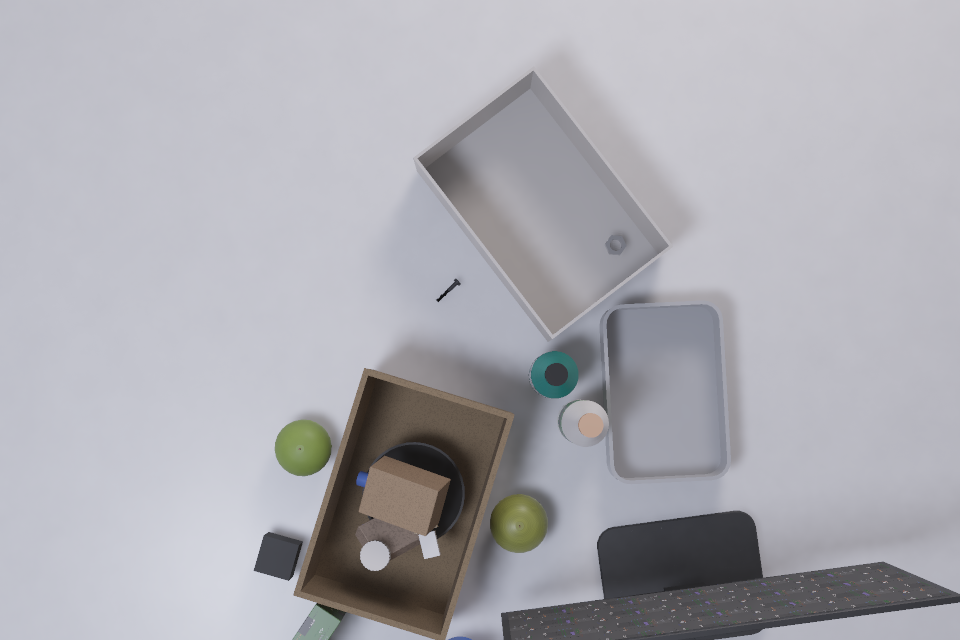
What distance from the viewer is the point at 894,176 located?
2.04m

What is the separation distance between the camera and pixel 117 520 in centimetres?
202.1

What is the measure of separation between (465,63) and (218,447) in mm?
635

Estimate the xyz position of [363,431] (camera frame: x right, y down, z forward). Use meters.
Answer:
(-0.161, 0.154, 2.024)

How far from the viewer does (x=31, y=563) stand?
6.619 feet

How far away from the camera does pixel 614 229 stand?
2.04 meters

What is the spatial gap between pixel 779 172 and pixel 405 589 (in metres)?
0.78

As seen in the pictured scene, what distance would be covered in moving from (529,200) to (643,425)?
35.0cm

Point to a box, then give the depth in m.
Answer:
(404, 495), 1.860 m

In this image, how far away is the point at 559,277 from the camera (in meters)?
2.03

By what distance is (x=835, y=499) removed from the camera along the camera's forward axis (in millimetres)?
2024

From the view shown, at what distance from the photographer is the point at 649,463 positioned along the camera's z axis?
2023 millimetres

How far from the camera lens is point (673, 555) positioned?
6.594ft

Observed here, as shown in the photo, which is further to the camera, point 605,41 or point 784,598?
point 605,41

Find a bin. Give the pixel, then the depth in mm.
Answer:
[665,392], 2027 mm

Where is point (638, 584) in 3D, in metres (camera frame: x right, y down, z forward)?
(0.217, 0.362, 2.008)

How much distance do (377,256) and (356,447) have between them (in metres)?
0.27

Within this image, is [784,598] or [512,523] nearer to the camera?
[784,598]
